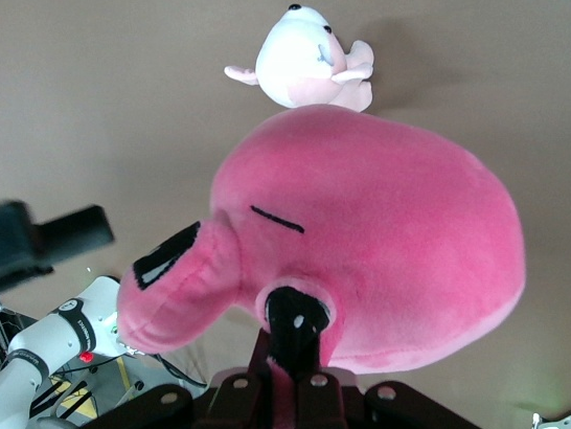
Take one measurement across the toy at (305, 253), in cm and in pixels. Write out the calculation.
True span ≈ 13.1 cm
Endpoints: (216, 176), (429, 362)
Span in the image = √((429 - 216)² + (362 - 176)²) = 283 px
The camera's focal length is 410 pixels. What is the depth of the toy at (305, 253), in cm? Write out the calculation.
Distance = focal length × true span / span in the image = 410 × 13.1 / 283 = 19.0 cm
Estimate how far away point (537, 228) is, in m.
0.553
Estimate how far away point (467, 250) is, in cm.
18.3
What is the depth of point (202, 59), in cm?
68.3
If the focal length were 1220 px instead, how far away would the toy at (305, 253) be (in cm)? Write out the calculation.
Distance = focal length × true span / span in the image = 1220 × 13.1 / 283 = 56.5 cm
